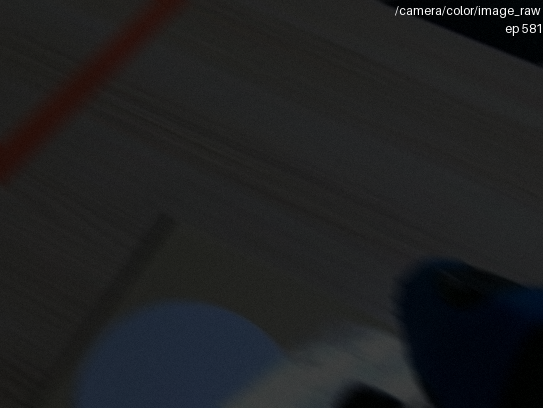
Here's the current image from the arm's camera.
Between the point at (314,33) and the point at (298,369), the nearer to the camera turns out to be the point at (298,369).
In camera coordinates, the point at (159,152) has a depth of three hundred ninety-seven millimetres.
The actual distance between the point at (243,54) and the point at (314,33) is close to sixty-two millimetres.
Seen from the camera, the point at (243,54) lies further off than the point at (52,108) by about sixty-four millimetres.
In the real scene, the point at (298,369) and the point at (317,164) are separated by two hundred twenty-one millimetres, point to point.
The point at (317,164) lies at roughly four hundred thirteen millimetres from the camera.
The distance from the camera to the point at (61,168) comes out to three hundred seventy-six millimetres.
